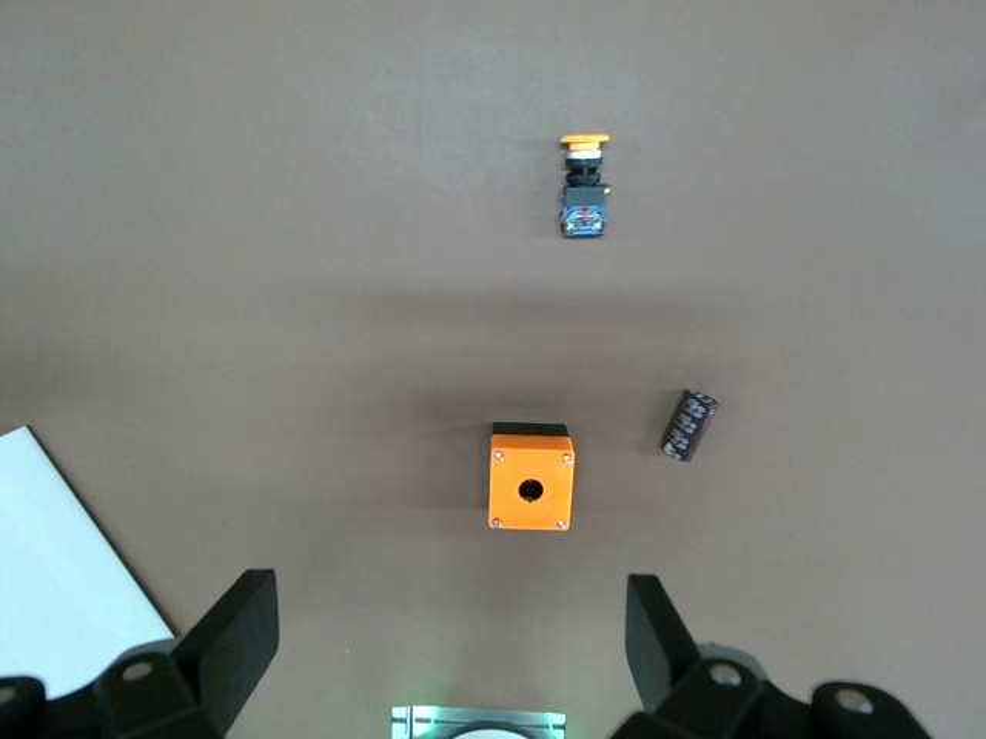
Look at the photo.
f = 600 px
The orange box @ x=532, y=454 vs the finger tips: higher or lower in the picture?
Higher
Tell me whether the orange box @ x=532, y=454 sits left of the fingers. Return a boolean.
False
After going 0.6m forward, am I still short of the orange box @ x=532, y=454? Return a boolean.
False
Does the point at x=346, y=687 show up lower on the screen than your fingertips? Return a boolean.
True
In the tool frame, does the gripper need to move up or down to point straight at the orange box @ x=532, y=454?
Down
